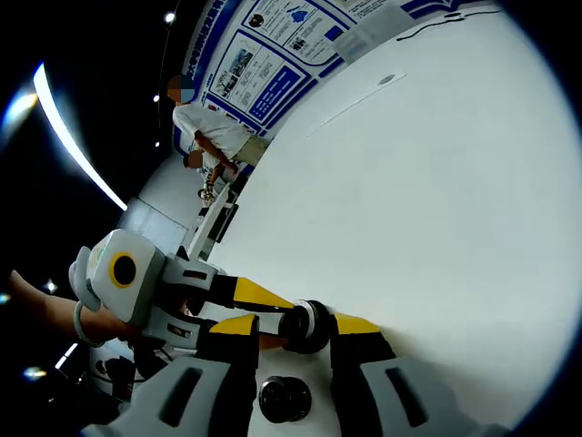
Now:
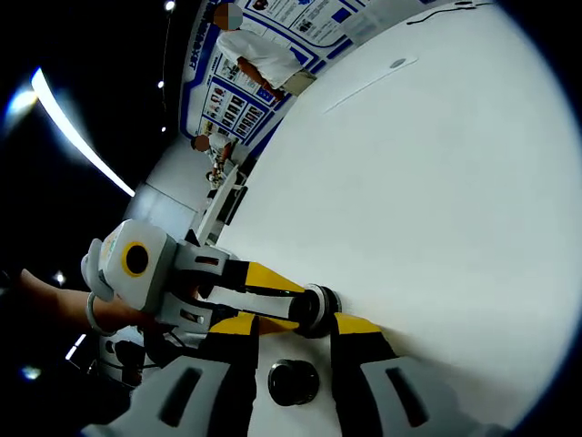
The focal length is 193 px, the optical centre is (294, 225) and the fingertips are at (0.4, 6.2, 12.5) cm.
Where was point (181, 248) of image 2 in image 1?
[169, 262]
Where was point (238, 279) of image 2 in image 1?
[227, 294]
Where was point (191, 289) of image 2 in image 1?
[179, 303]
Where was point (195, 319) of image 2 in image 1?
[183, 333]
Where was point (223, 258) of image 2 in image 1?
[211, 272]
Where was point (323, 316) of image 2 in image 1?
[313, 331]
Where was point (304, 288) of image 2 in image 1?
[293, 304]
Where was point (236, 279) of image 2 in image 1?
[225, 295]
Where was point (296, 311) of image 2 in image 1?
[285, 328]
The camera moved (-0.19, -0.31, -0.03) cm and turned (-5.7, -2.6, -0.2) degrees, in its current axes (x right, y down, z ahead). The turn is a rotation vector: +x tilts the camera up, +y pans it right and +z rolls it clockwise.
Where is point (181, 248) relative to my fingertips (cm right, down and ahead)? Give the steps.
Match in image 1: (169, 262)
Lens distortion: too large to triangulate
Depth ≈ 15.9 cm
Right of the camera ≈ -10.7 cm
Down from the camera ≈ 2.2 cm
From the fingertips = (right, down, depth) - fingertips = (-10.7, 2.2, 15.9) - (0.4, 6.2, 12.5) = (-11.1, -4.0, 3.4) cm
Between the fingers? no
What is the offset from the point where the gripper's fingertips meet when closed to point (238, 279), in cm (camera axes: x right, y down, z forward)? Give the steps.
Match in image 1: (227, 294)
Lens distortion: small
With the camera's turn undone = (227, 294) rotated by (5.7, 2.6, 0.2) degrees = (238, 272)
Disparity in y = 272 - 279 = -7 px, too small to triangulate
Depth ≈ 14.3 cm
Right of the camera ≈ -4.4 cm
Down from the camera ≈ 4.2 cm
From the fingertips = (right, down, depth) - fingertips = (-4.4, 4.2, 14.3) - (0.4, 6.2, 12.5) = (-4.8, -2.0, 1.8) cm
Between the fingers? no
